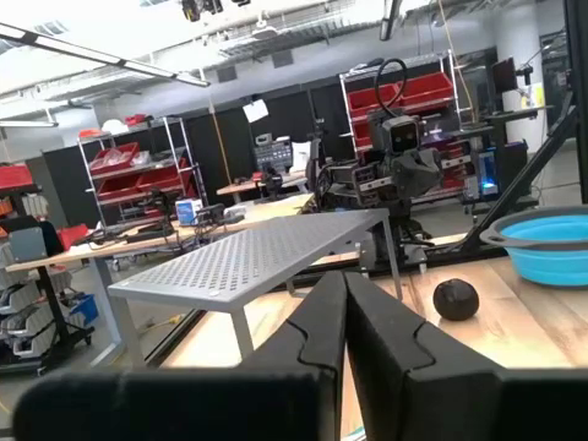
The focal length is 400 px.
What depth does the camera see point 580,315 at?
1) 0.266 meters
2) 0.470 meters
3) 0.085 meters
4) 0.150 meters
2
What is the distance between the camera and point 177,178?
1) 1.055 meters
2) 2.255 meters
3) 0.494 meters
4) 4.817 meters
4
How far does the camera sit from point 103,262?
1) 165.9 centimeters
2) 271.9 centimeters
2
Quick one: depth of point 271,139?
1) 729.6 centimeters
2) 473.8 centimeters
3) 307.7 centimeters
2
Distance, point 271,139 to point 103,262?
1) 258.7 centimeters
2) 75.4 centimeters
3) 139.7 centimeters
1
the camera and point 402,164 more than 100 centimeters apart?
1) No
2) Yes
1
